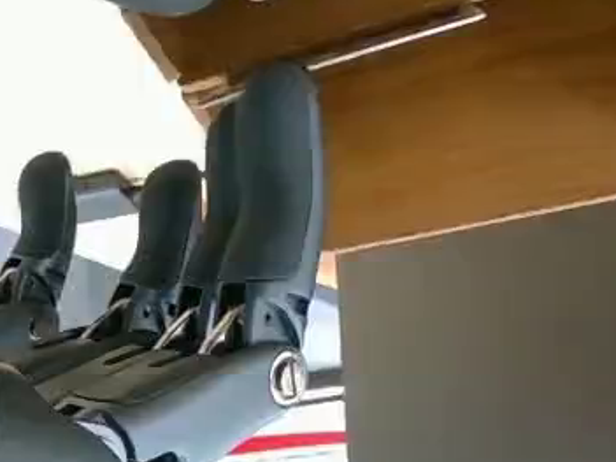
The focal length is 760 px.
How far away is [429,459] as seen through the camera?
12.04 inches

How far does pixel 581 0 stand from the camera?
0.202m

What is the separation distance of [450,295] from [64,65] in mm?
212

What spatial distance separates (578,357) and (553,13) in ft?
0.501

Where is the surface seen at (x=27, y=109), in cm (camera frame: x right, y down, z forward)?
(-15.1, -6.5, 39.4)

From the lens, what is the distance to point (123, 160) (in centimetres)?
46.9

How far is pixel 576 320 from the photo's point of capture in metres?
0.313

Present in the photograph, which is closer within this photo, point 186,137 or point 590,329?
point 590,329

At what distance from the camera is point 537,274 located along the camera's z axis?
328mm

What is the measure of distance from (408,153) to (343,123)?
2.1cm

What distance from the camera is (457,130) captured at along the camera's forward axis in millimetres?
201

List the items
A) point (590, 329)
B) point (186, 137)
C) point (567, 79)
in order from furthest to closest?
point (186, 137) > point (590, 329) > point (567, 79)

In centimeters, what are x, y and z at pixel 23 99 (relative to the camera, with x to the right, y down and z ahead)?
(-14.9, -6.9, 38.3)

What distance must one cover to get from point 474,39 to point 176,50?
0.085 meters

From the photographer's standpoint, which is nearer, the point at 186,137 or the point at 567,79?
the point at 567,79

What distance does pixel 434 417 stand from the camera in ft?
1.028

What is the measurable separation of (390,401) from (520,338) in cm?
5.8

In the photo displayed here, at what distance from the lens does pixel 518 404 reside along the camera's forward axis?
30.4 centimetres

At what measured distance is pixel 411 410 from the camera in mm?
318

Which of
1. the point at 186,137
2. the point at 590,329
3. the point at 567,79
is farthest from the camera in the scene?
the point at 186,137

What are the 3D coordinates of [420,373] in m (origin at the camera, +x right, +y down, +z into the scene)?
(0.046, 0.059, 0.324)

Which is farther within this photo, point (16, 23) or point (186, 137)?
point (186, 137)

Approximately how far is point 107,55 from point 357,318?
0.565 ft
